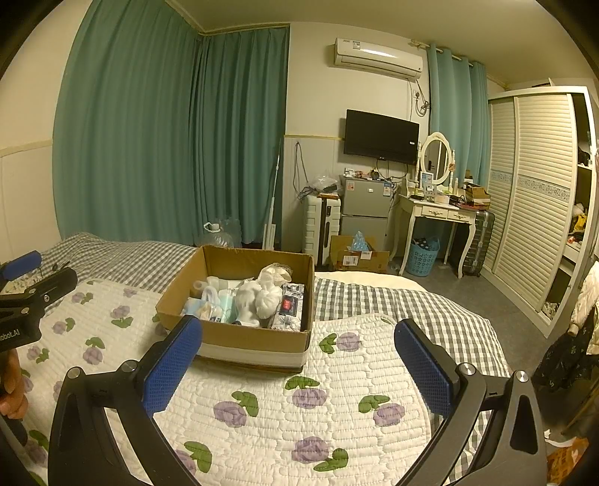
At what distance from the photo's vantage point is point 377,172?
181.7 centimetres

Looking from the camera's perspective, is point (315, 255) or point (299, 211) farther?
point (299, 211)

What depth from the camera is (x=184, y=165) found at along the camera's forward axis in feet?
6.10

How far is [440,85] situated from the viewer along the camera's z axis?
155.5 centimetres

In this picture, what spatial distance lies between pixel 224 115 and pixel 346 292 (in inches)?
85.14

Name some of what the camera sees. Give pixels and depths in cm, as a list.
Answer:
- cardboard box [255, 342]: 28.0 cm
- dark wipes packet [289, 305]: 33.0 cm

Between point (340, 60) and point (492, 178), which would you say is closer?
point (340, 60)

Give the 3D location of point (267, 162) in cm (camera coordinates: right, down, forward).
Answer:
(-29.9, -84.8, 208.4)

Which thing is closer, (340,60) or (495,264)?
(340,60)

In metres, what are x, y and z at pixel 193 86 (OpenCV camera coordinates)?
(-1.031, -1.612, 1.657)

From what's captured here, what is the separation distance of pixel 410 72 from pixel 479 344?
92.91 inches

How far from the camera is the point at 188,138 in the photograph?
6.048 feet

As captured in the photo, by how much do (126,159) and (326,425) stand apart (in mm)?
1626

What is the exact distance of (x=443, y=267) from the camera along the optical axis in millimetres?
2106

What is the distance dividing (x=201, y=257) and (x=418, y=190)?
198.8cm

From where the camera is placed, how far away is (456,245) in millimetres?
2003

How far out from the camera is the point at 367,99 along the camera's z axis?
175.3cm

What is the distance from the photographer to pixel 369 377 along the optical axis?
30.5 centimetres
